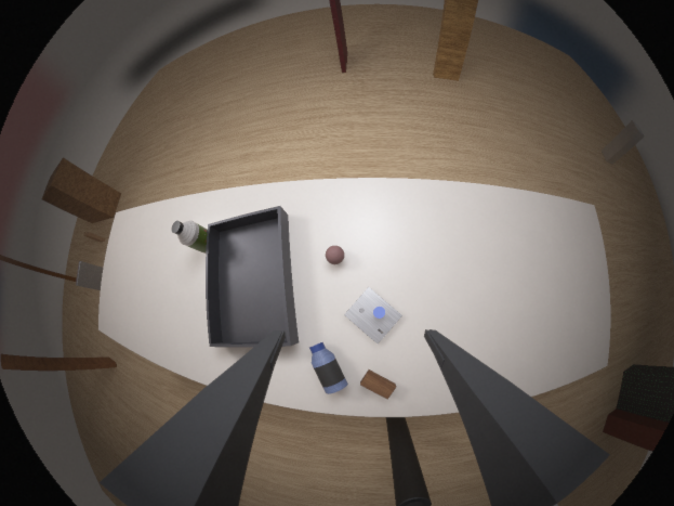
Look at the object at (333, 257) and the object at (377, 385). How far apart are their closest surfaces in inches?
8.8
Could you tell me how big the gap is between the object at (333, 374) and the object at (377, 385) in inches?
0.9
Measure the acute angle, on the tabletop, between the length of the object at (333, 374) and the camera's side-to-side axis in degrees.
66
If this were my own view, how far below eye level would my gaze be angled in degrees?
73
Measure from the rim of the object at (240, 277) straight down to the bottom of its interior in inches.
1.8
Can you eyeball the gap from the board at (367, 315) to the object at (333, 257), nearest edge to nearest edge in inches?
2.9
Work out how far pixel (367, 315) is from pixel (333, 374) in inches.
5.2
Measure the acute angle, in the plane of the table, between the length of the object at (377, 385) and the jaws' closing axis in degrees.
31
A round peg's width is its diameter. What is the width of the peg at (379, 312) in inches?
0.9
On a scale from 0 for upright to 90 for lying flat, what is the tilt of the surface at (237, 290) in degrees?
90
